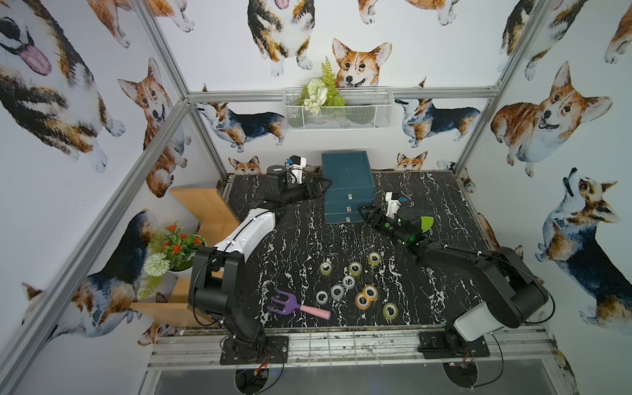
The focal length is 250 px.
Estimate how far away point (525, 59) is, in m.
0.839
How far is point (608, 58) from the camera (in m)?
0.599
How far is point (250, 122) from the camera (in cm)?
104.9
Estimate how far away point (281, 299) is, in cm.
85.3
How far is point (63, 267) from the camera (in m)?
0.495
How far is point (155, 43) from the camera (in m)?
0.781
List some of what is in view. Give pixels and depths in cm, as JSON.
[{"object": "green fern white flowers", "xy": [318, 93], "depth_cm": 80.8}, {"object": "purple pink toy rake", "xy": [290, 305], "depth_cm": 83.8}]
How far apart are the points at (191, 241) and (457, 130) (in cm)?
114.1
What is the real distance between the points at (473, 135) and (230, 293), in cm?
113.4
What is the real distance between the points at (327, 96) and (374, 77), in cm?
24.1
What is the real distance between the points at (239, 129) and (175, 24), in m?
0.400
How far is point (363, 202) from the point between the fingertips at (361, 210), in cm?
8.5
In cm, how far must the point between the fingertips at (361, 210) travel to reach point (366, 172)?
15.5
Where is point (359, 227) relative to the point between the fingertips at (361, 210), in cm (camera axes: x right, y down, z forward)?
1.1, 8.3, 16.3
